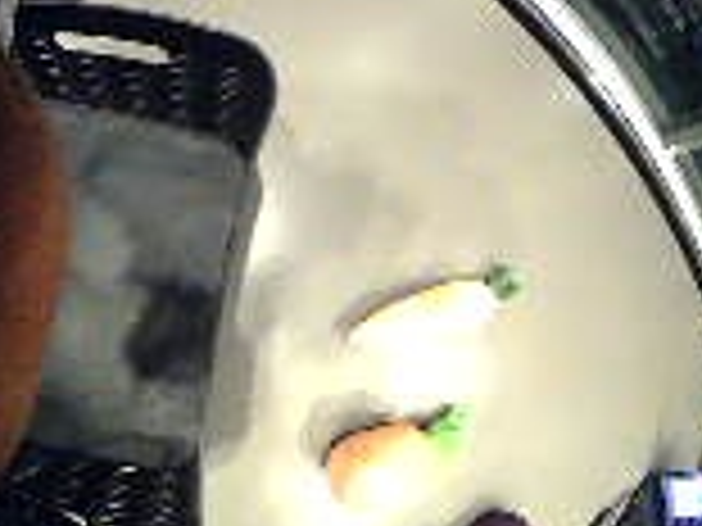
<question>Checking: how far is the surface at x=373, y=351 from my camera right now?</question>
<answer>~32 centimeters</answer>
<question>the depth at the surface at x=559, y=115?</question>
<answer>~50 centimeters</answer>
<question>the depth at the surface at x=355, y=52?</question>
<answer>~38 centimeters</answer>
